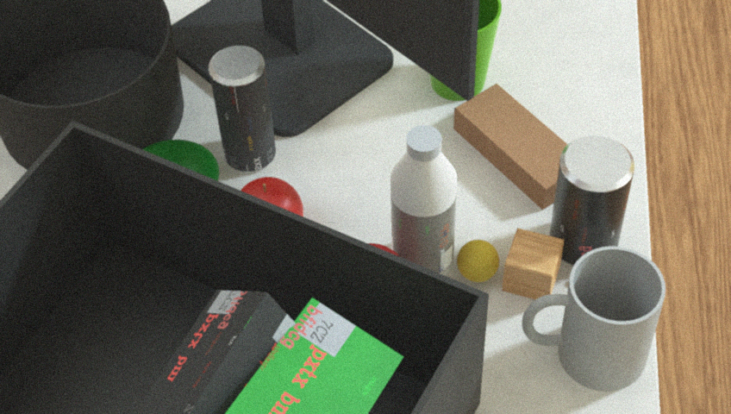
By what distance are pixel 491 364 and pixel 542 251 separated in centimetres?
11.4

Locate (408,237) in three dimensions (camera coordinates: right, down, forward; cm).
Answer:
(3.8, 2.8, 114.2)

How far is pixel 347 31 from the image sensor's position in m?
1.40

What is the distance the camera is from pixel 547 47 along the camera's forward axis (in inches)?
54.57

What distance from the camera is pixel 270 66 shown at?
1.37 meters

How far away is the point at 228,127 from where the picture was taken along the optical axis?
48.59 inches

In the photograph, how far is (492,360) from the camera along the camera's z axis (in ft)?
3.74

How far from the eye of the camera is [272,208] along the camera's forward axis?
1040 millimetres

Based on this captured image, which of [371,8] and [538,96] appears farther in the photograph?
[538,96]

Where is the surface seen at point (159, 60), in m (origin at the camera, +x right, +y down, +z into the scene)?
(-0.200, -0.142, 1.231)

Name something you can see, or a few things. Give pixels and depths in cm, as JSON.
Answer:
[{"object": "box", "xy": [512, 141], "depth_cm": 125.9}, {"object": "can", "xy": [243, 108], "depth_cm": 120.8}]

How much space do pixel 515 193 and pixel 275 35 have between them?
33.0 centimetres

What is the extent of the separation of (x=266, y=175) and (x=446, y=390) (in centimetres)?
39.2

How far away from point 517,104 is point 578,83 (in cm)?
9.9

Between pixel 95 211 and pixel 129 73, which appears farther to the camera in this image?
pixel 129 73

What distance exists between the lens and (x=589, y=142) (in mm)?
1138

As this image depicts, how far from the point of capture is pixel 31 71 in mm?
1378

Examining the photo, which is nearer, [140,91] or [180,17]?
[140,91]
